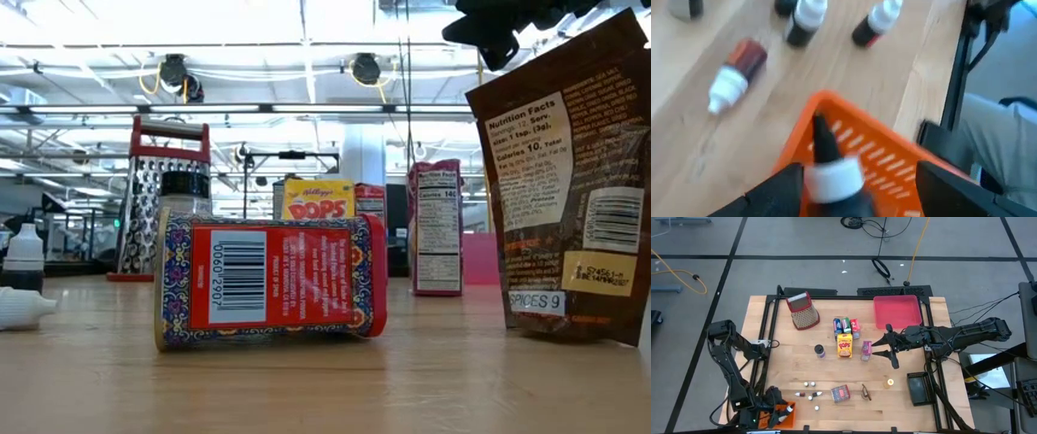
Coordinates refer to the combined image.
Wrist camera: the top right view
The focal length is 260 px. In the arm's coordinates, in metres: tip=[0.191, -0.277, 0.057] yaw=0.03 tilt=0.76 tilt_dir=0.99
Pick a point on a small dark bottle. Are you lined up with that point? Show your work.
Small dark bottle: at (840, 195)
Going straight down, the gripper lands at: (845, 172)
Offset right in the picture: about -0.001 m
Offset up in the picture: about -0.010 m
Picture right, in the arm's axes = (cos(yaw), sin(yaw)) = (cos(0.03), sin(0.03)) = (1.000, 0.030)
Picture up, in the arm's axes = (-sin(yaw), cos(yaw)) = (-0.030, 1.000)
Move = offset right * picture right + offset up * picture up = -0.001 * (1.000, 0.030) + (-0.010) * (-0.030, 1.000) = (-0.001, -0.010) m
Target = tip + move = (0.191, -0.277) + (-0.001, -0.010) = (0.190, -0.287) m
Distance to move = sqrt((-0.001)^2 + (-0.010)^2) = 0.010 m
Lined up (within 0.02 m)? 0.010 < 0.02, so yes
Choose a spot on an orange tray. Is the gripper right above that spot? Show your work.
Orange tray: at (884, 170)
Going straight down, the gripper lands at: (845, 172)
Offset right in the picture: about 0.036 m
Offset up in the picture: about 0.003 m
Picture right, in the arm's axes = (cos(yaw), sin(yaw)) = (cos(0.03), sin(0.03)) = (1.000, 0.030)
Picture up, in the arm's axes = (-sin(yaw), cos(yaw)) = (-0.030, 1.000)
Move = offset right * picture right + offset up * picture up = 0.036 * (1.000, 0.030) + 0.003 * (-0.030, 1.000) = (0.036, 0.004) m
Target = tip + move = (0.191, -0.277) + (0.036, 0.004) = (0.227, -0.273) m
Distance to move = sqrt(0.036^2 + 0.004^2) = 0.036 m
Lined up (within 0.02 m)? 0.036 >= 0.02, so no
